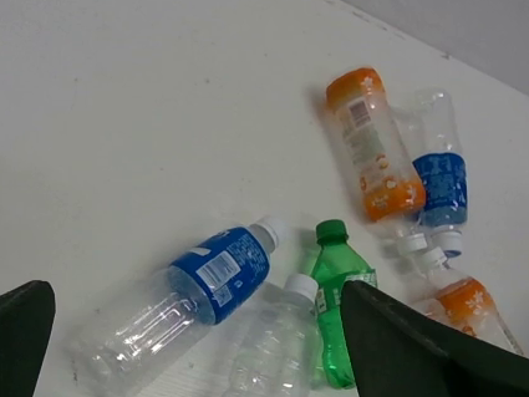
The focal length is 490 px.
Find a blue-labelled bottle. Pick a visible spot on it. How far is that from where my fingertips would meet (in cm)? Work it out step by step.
Where the fingertips would meet: pixel (195, 290), depth ≈ 14.9 cm
Blue-labelled bottle: pixel (152, 322), depth ≈ 40.8 cm
Forward = object depth - fingertip depth = 40.8 - 14.9 = 25.9 cm
Right of the fingertips ≈ -4.7 cm
Down from the fingertips ≈ 5.5 cm
Distance = √(forward² + right² + down²) = √(25.9² + (-4.7)² + 5.5²) = 26.9 cm
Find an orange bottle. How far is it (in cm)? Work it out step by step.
Pixel: (392, 189)
Edges: (349, 72), (412, 250)
Span in pixels = √((412 - 349)² + (250 - 72)²) = 189 px
Actual span ≈ 20.9 cm
Distance from the camera = focal length · actual span / span in pixels = 490 · 20.9 / 189 = 54.2 cm
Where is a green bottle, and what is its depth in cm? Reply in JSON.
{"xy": [337, 266], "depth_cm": 45.0}
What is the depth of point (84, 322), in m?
0.388
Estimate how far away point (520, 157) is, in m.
0.682
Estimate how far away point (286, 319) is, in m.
0.444
